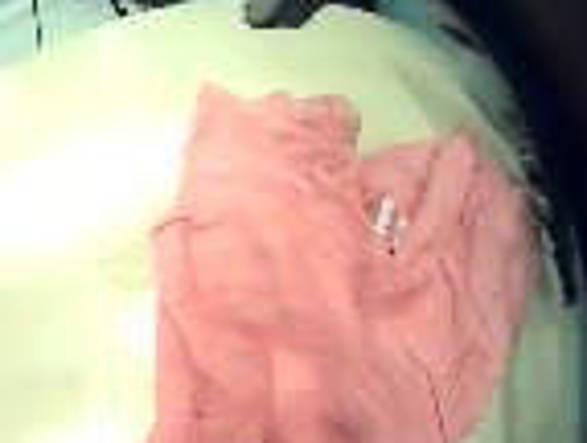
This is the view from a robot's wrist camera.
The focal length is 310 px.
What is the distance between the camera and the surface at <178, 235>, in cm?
Looks like 20.5 cm.
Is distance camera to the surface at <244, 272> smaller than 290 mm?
Yep.
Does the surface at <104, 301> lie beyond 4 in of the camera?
Yep.
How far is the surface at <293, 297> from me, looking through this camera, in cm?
About 22.0 cm.
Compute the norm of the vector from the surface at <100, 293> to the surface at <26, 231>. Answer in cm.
It comes to 9.7 cm.
